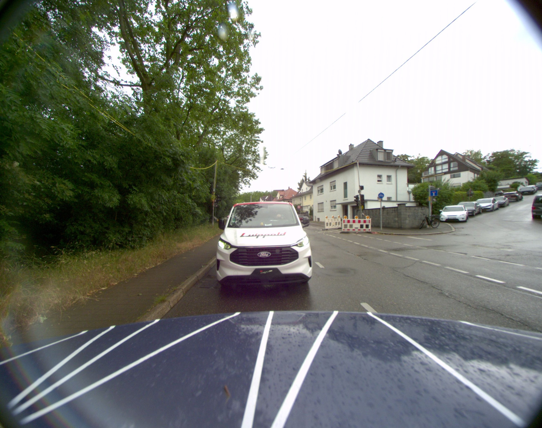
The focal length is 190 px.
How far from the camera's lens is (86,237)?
521 cm

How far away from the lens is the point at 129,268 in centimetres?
456

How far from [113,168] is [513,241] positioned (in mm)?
16270

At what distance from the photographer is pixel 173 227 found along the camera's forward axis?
992cm

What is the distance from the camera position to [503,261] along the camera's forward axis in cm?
589

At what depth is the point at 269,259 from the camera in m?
3.51

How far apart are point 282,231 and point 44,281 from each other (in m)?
4.92

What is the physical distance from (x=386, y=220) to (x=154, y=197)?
54.1 feet

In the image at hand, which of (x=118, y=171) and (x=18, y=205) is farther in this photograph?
(x=118, y=171)

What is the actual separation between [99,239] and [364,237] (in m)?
12.9

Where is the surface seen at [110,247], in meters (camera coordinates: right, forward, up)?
(-5.31, 6.24, -1.04)

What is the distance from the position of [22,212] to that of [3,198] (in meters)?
0.90

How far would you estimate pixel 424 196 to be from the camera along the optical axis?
20.6 metres

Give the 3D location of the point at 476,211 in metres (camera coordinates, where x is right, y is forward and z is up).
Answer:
(22.23, 20.71, 0.46)

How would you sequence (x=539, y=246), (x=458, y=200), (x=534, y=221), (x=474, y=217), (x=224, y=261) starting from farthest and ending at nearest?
1. (x=458, y=200)
2. (x=474, y=217)
3. (x=534, y=221)
4. (x=539, y=246)
5. (x=224, y=261)

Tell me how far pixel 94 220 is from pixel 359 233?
14941 mm

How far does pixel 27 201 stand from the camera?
3456 millimetres

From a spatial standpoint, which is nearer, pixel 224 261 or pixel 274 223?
pixel 224 261

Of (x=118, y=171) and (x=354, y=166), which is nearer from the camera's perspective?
(x=118, y=171)

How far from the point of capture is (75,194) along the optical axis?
4415mm

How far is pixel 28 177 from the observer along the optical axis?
4.04 m

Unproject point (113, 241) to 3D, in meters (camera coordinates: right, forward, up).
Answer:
(-4.82, 5.76, -0.76)

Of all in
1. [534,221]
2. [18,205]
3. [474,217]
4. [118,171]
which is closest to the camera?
[18,205]
